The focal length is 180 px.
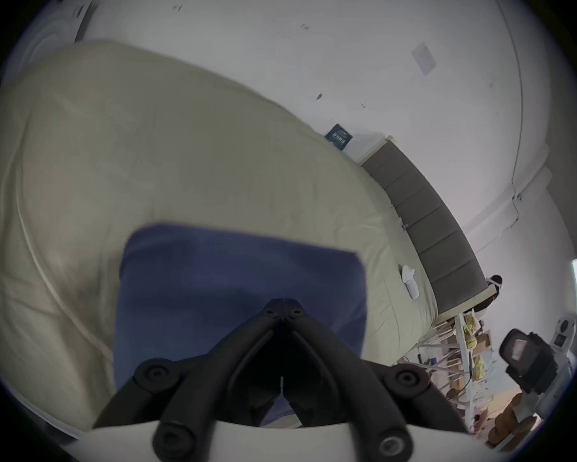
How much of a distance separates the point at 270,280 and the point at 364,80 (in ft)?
4.06

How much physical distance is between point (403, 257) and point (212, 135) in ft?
2.49

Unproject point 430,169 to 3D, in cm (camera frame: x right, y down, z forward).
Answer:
(148.8, -62.7, 145.7)

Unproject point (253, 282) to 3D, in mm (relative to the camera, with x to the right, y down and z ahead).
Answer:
(-39, 59, 201)

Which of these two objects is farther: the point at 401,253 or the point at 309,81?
the point at 309,81

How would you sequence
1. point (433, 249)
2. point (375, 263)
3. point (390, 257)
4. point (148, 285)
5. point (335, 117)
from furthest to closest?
point (335, 117), point (433, 249), point (390, 257), point (375, 263), point (148, 285)

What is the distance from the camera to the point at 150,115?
0.704ft

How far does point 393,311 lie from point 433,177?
186.4cm

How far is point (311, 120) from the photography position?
1.01 m

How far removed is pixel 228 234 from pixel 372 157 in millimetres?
1302

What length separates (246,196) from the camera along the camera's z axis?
0.27 m

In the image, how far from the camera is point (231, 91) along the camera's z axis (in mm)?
517

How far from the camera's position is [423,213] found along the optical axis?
2.655ft

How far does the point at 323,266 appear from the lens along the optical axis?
0.30 metres

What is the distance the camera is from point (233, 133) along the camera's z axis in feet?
1.15

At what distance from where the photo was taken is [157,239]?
149 mm

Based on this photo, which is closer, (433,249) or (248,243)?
(248,243)

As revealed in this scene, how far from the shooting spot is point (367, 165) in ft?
3.93

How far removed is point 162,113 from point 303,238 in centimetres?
35.1

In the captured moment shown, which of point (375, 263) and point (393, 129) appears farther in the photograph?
point (393, 129)

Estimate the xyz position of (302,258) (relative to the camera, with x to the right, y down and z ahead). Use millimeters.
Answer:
(22, 43, 278)

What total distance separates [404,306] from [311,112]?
110.3 centimetres

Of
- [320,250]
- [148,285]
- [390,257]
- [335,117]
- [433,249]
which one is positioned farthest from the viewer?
[335,117]
